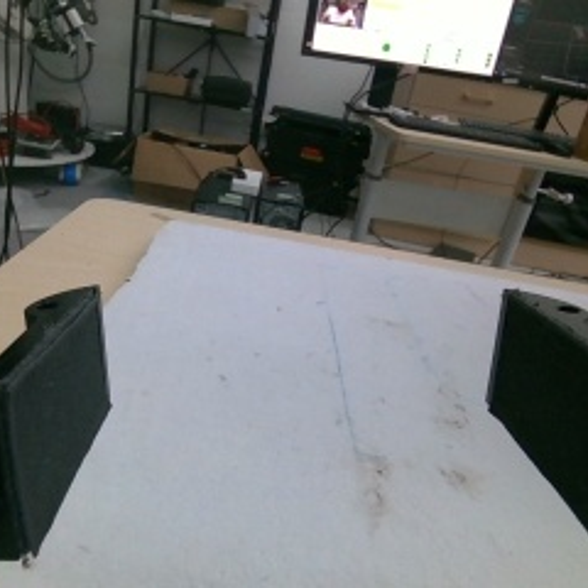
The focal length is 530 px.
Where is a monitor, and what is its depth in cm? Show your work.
Location: (407, 28)
Opposite edges: (307, 52), (498, 52)
Size in pixels = 498 - 307 = 191 px
Physical size ≈ 61.8 cm
Distance = focal length · physical size / size in pixels = 530 · 61.8 / 191 = 171.5 cm
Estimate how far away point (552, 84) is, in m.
1.755
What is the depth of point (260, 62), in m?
3.248
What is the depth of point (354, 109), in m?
1.776
